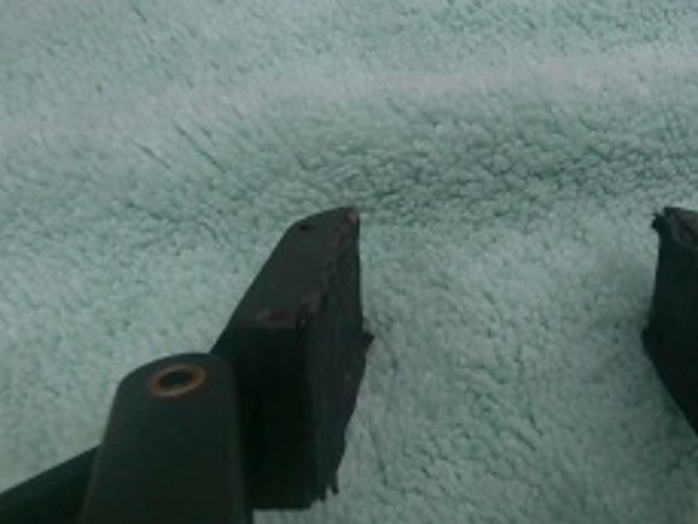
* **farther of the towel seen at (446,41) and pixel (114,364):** The towel seen at (446,41)
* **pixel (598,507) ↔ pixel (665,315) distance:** 0.026 meters
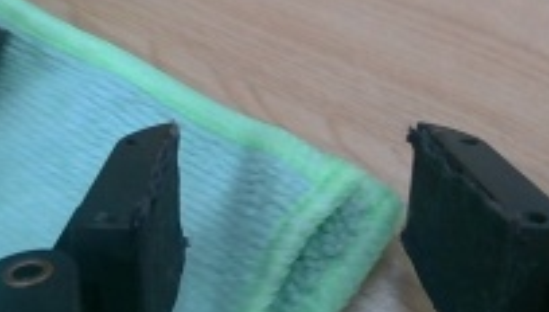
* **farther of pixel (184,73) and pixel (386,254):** Pixel (184,73)
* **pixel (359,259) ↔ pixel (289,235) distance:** 0.013 meters
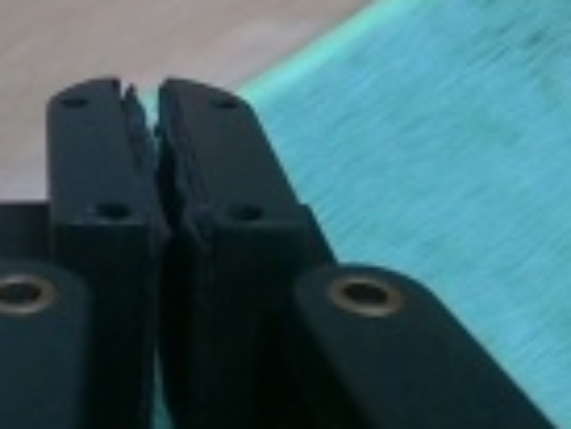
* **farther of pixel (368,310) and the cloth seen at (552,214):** The cloth seen at (552,214)
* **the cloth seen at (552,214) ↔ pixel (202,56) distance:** 0.088 meters
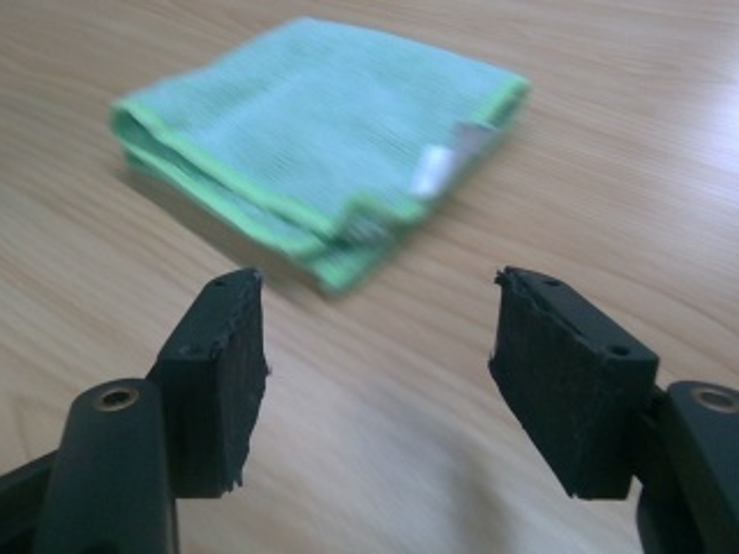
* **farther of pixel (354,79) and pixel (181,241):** Pixel (354,79)
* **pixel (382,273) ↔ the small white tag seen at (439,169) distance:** 0.044 meters
